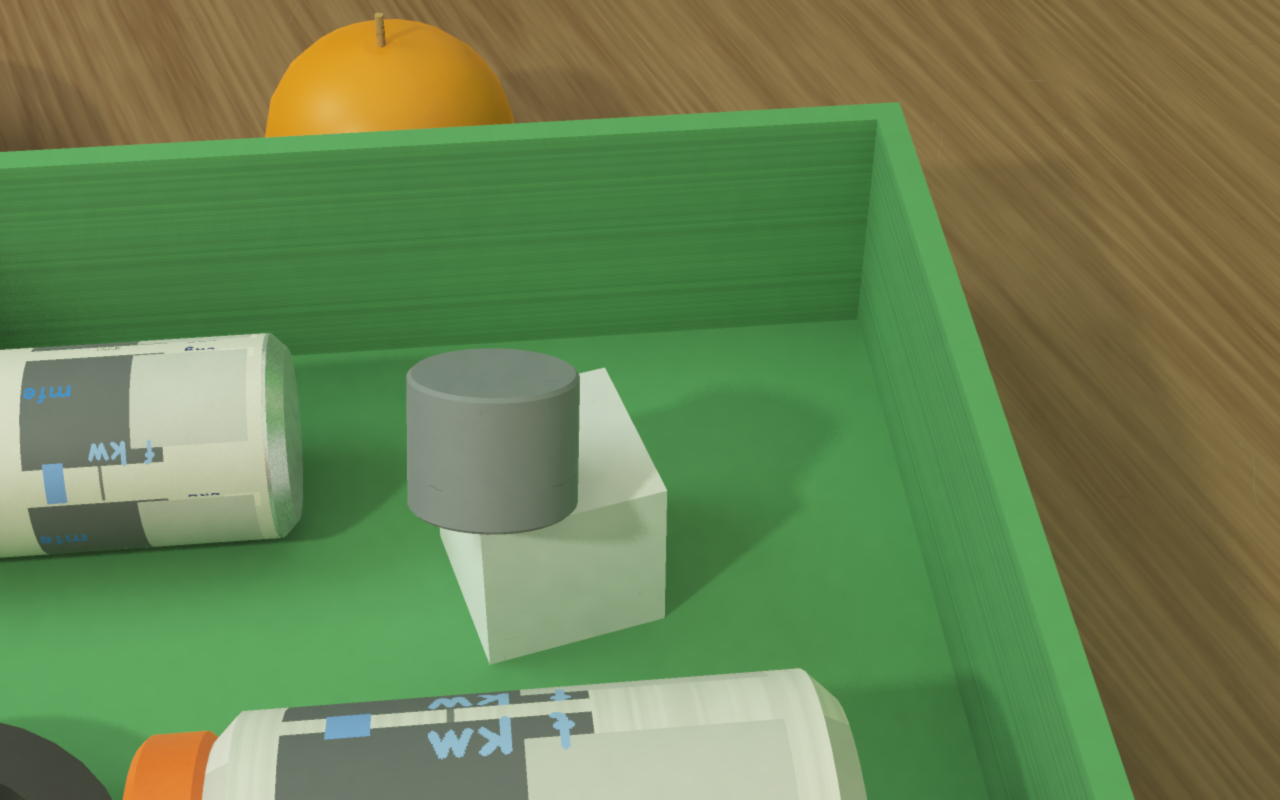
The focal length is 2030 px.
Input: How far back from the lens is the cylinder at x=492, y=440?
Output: About 17.5 in.
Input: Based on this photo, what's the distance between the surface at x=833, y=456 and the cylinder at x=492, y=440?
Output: About 5.6 in.
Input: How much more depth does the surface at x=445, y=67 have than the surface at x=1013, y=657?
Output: About 5.6 in.
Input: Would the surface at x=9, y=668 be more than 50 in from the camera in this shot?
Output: Nope.
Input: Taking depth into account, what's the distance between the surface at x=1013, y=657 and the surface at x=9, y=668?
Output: About 9.7 in.
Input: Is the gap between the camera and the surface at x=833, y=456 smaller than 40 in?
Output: Yep.
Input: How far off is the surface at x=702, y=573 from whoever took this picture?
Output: About 20.8 in.
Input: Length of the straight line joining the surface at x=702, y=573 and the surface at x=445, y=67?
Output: About 6.7 in.
